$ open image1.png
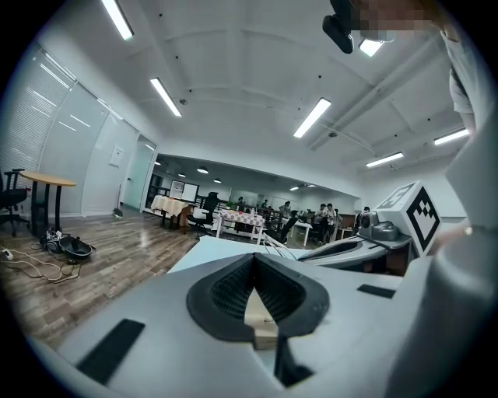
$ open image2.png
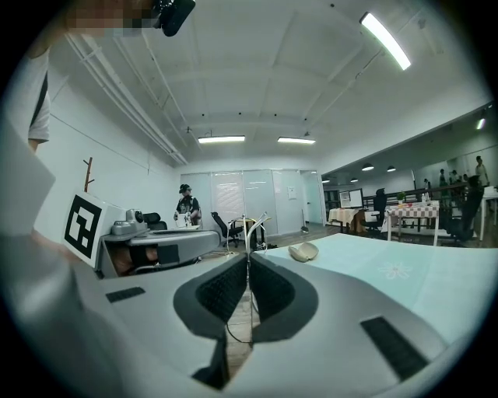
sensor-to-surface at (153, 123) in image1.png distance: 8.6 ft
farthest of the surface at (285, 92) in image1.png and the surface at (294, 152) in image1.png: The surface at (294, 152) in image1.png
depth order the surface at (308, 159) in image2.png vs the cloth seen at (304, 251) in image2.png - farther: The surface at (308, 159) in image2.png
